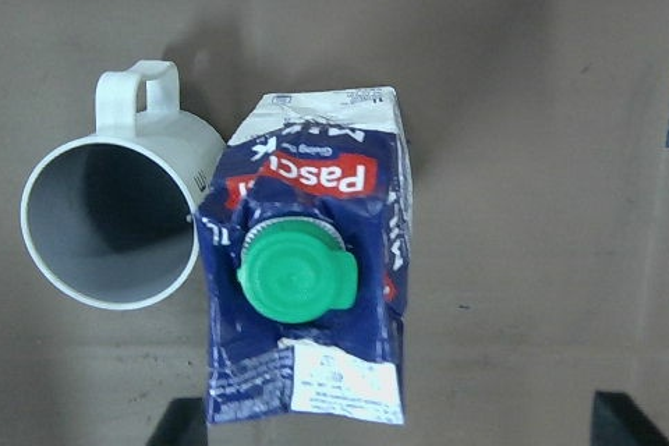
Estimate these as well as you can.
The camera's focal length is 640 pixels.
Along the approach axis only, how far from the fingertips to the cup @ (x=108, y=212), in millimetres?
199

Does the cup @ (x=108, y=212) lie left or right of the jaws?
left

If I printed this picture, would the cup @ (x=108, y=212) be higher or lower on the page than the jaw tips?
higher

